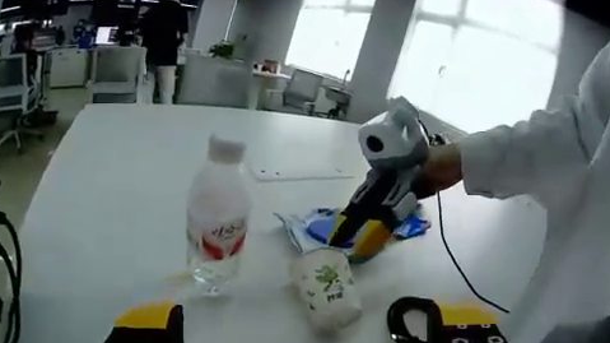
teleop here, will the white paper cup fit between the pads at 30 millimetres open? Write 1 for yes and 0 for no. 0
Out of the white paper cup and the white cap seen at 224,152, which is closer in? the white cap
How much distance lies between the white cap seen at 224,152 and the white paper cup seen at 320,273, point to point (millimeters)? approximately 159 millimetres
